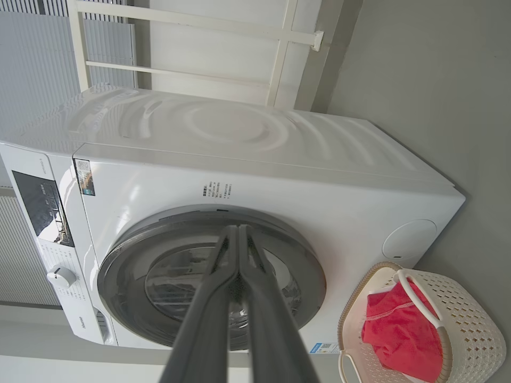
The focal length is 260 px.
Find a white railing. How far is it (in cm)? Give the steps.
Location: (281, 32)
Edges: (74, 52), (286, 52)
Span in the image = 286 − 74 = 212 px
Real span ≈ 78.3 cm
Depth = focal length × real span / span in the image = 260 × 78.3 / 212 = 96.0 cm
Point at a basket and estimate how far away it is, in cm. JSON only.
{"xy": [472, 341], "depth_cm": 32.1}
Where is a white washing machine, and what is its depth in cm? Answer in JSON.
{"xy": [143, 168], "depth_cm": 39.4}
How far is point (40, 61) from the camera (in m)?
1.022
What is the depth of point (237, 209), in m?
0.428
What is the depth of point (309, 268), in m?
0.467
